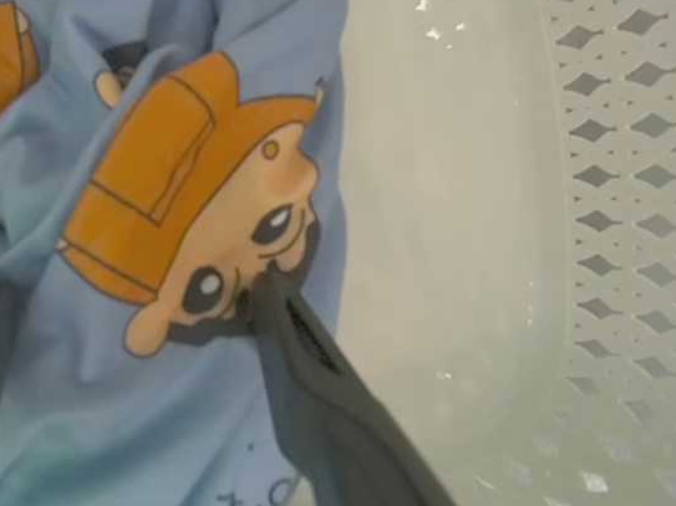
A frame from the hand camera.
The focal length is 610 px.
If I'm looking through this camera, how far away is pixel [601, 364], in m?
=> 0.181 m
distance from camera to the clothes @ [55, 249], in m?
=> 0.081 m
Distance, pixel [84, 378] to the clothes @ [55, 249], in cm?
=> 2.1 cm
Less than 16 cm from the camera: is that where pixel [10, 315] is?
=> Yes
